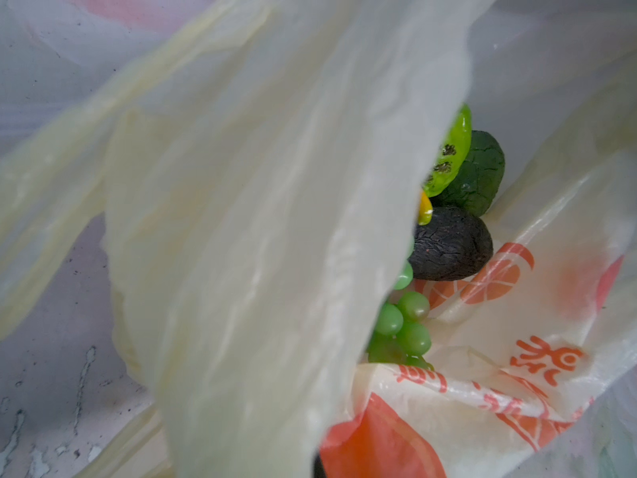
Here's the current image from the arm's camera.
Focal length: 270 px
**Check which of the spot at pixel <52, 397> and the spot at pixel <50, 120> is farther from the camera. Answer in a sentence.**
Of the spot at pixel <52, 397> and the spot at pixel <50, 120>, the more distant from the viewpoint is the spot at pixel <50, 120>.

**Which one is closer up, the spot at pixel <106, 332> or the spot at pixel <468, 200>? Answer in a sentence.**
Out of the spot at pixel <106, 332> and the spot at pixel <468, 200>, closest to the camera is the spot at pixel <106, 332>.

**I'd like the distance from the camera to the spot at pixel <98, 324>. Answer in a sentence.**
Looking through the camera, the spot at pixel <98, 324> is about 0.14 metres away.

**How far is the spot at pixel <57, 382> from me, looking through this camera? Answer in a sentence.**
The spot at pixel <57, 382> sits 0.13 metres from the camera.

